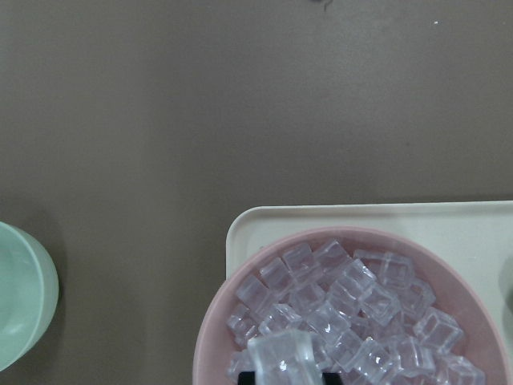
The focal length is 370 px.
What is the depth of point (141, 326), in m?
0.354
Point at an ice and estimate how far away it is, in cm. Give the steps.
Pixel: (437, 330)
Edges: (425, 346), (450, 316)
Span in the image = √((450 − 425)² + (346 − 316)²) = 39 px
Real span ≈ 2.7 cm
Distance = focal length × real span / span in the image = 370 × 2.7 / 39 = 25.6 cm
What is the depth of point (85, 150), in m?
0.383
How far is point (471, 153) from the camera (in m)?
0.340
